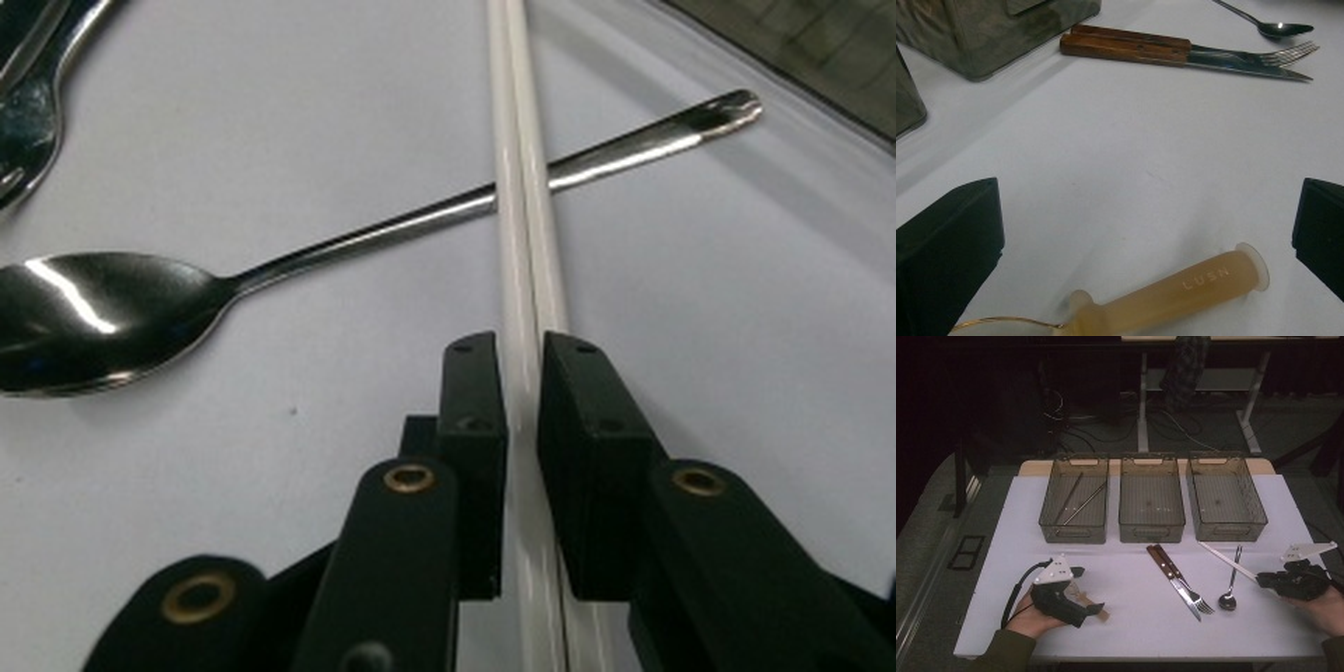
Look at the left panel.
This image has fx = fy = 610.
- the spoon located at column 73, row 320 depth from viewpoint (cm): 12.1
- dist the spoon located at column 73, row 320 to the white chopsticks located at column 518, row 169 (cm): 9.8
- the spot at column 751, row 345 depth (cm): 12.3
- depth reading for the white chopsticks located at column 518, row 169 (cm): 13.7
- the spot at column 133, row 437 distance to camera (cm): 12.4
- the spot at column 886, row 427 compared to the spot at column 504, row 48, nearer: spot at column 886, row 427
- distance from camera to the spot at column 87, row 497 (cm): 12.0
